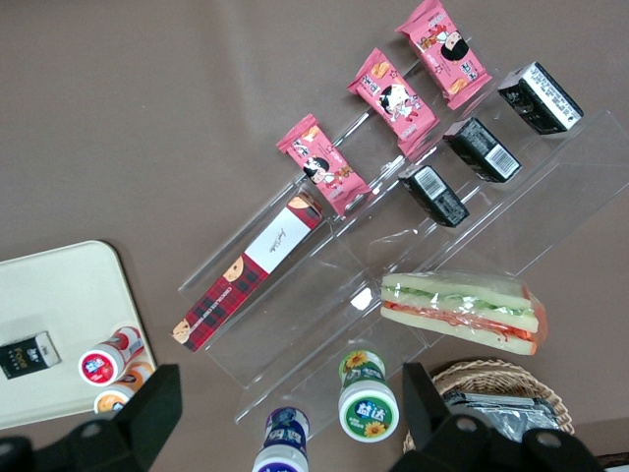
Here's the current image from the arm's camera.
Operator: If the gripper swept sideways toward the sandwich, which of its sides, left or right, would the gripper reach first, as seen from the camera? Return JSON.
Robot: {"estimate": "left"}
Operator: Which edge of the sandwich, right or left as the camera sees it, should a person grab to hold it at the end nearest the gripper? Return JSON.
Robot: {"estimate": "left"}
